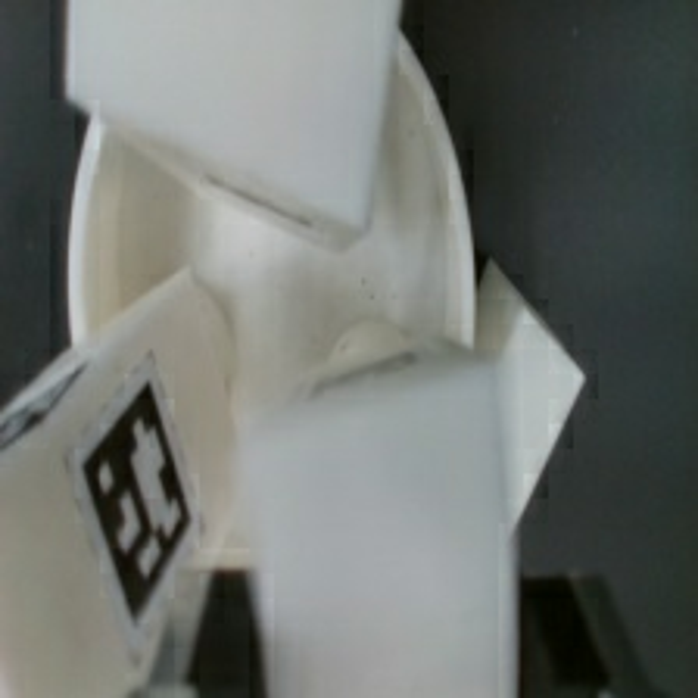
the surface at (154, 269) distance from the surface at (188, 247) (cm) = 1.0
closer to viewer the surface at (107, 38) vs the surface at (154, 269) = surface at (107, 38)
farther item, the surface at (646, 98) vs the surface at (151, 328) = surface at (646, 98)
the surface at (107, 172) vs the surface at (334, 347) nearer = surface at (107, 172)
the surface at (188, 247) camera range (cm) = 14.6
